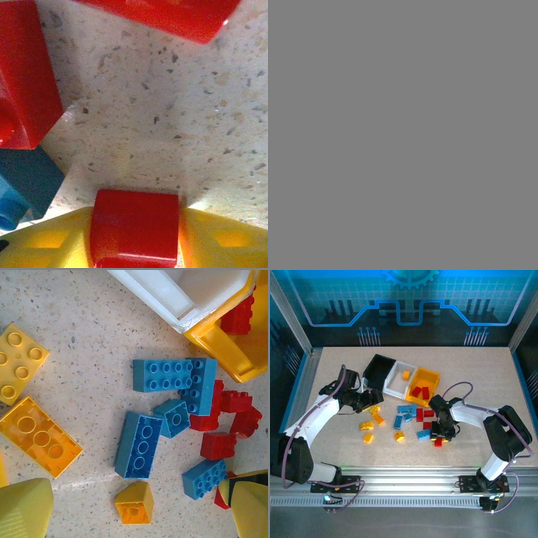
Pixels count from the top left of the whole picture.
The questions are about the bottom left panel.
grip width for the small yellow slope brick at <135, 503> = 4.3 cm
